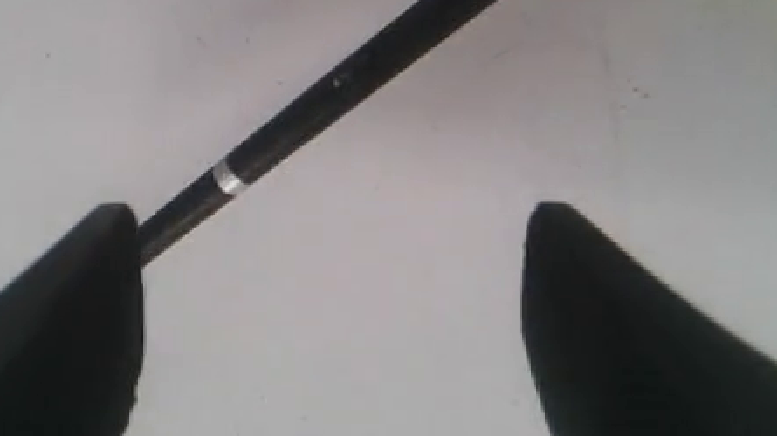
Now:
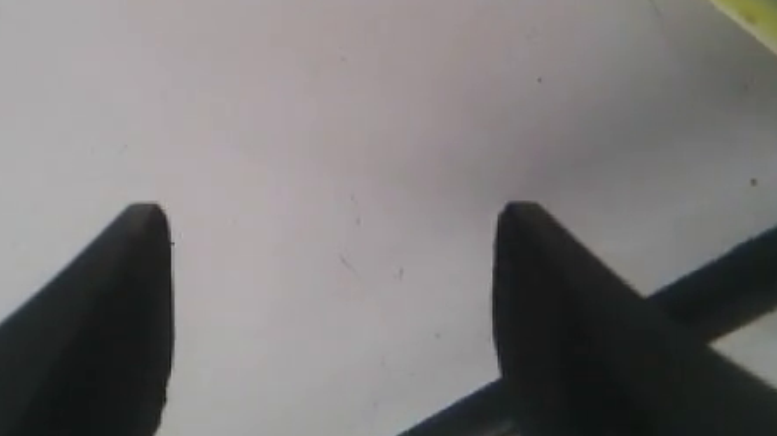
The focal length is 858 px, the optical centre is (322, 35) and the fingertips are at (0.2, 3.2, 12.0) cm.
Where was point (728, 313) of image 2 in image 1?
[474, 0]
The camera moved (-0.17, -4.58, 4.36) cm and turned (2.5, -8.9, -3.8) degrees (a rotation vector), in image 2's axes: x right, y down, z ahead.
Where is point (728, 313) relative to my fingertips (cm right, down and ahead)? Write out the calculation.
Match in image 1: (474, 0)
Lens distortion: small
Without the rotation = (474, 0) rotated by (-2.5, 8.9, 3.8) degrees = (617, 52)
Parallax in y = 52 − 313 = -261 px
Pixels from centre = 52 − 35 = 17 px
Depth = (focal length × move down − pixels from centre × move ahead) / parallax = (858 × (-4.58) − 17 × 4.36) / (-261) = (-3929.64 − 74.12) / (-261) = -4003.76 / (-261) = 15.3 cm
Right of the camera = (x − centre x) × depth / focal length = (728 − 322) × 15.3 / 858 = 7.2 cm
Down from the camera = (y − centre y) × depth / focal length = (313 − 35) × 15.3 / 858 = 5.0 cm
Offset = (right, down, depth) − fingertips = (7.2, 5.0, 15.3) − (0.2, 3.2, 12.0) = (7.0, 1.8, 3.3) cm
If I closed now, would that point be between the fingertips? no
